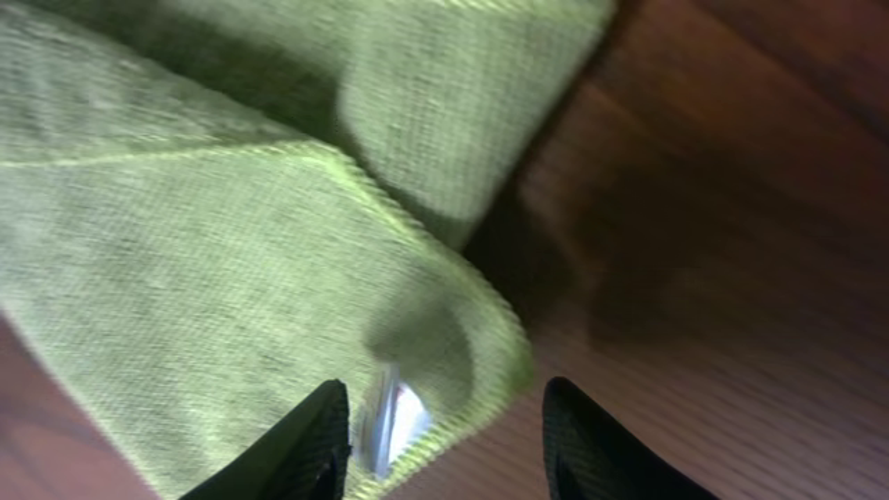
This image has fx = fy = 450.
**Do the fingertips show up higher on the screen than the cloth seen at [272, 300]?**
no

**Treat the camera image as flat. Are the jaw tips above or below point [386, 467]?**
above

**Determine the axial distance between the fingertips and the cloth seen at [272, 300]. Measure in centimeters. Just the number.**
2.3

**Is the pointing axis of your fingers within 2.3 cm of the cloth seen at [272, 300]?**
no

